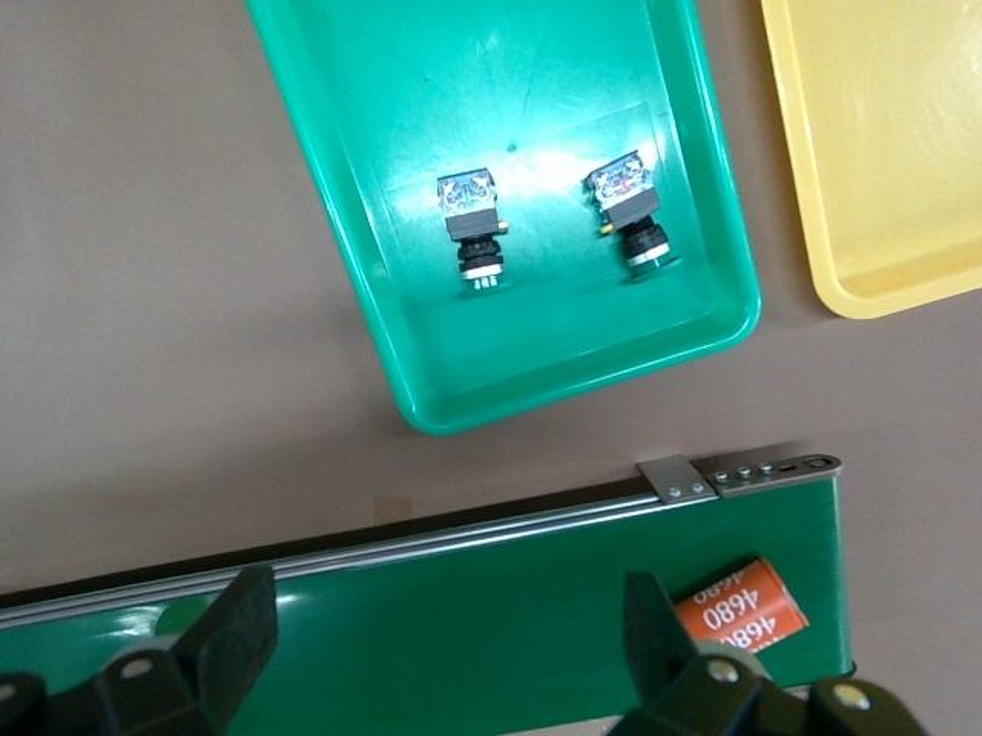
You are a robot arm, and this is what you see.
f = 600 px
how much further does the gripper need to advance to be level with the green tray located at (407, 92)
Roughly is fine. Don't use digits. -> twenty-five centimetres
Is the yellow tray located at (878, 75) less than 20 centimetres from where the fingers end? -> no
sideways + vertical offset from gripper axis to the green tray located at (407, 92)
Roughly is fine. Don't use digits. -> left by four centimetres, up by twenty-one centimetres
